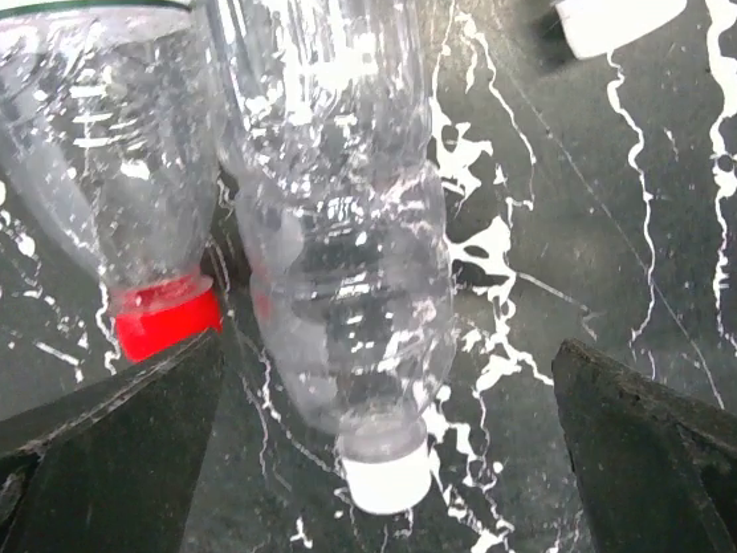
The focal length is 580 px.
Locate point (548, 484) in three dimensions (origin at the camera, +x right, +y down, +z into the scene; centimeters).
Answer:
(7.7, 8.9, 24.0)

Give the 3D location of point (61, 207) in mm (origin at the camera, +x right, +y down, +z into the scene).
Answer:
(-87, -20, 166)

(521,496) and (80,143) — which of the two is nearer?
(80,143)

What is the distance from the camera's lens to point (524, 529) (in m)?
0.25

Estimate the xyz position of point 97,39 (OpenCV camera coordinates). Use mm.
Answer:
(-69, -60, 148)

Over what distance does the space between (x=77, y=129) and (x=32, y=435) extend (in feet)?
0.33

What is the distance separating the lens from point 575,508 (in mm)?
243

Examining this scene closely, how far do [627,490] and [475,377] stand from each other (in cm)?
12.9

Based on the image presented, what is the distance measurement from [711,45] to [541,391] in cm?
13.9

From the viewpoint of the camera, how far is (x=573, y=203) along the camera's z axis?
20.6 cm

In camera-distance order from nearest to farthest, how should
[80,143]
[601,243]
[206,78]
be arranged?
[80,143], [206,78], [601,243]

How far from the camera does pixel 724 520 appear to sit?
6.9 cm

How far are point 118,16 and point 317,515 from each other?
8.00 inches

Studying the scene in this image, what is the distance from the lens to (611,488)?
0.11 metres

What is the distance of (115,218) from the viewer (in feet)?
0.56

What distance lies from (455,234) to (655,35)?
0.10m

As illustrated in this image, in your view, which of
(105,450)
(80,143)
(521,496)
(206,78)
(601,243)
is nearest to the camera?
(105,450)

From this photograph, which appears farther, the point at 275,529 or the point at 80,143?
the point at 275,529

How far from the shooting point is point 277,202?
0.535 feet

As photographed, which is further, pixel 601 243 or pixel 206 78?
pixel 601 243

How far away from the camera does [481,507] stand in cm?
24.5

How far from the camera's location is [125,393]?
10.5 cm

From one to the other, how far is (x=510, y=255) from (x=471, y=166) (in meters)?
0.04
